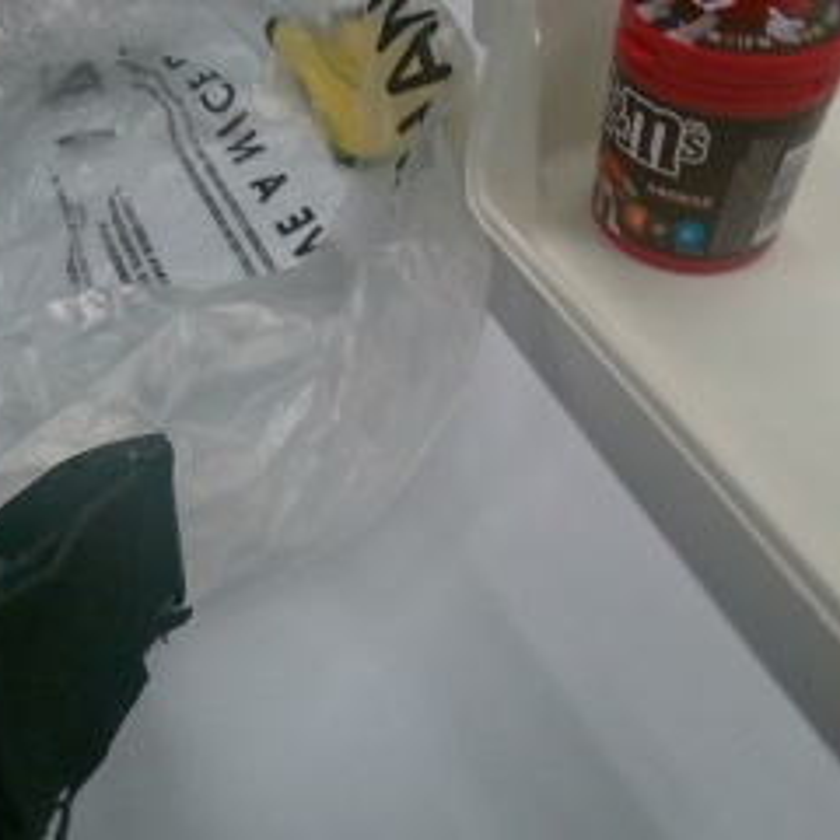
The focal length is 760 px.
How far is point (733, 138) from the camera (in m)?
0.21
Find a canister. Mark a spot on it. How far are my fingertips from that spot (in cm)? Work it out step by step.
Where the fingertips would meet: at (524, 463), depth ≈ 11.2 cm
Canister: at (719, 145), depth ≈ 20.8 cm
Ahead = object depth - fingertip depth = 20.8 - 11.2 = 9.6 cm
Right of the fingertips ≈ 6.1 cm
Down from the fingertips ≈ -8.2 cm
Straight-line distance = √(ahead² + right² + down²) = √(9.6² + 6.1² + (-8.2)²) = 14.0 cm
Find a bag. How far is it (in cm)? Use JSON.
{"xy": [78, 264], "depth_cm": 24.5}
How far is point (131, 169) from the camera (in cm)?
27.6
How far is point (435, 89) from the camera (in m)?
0.26
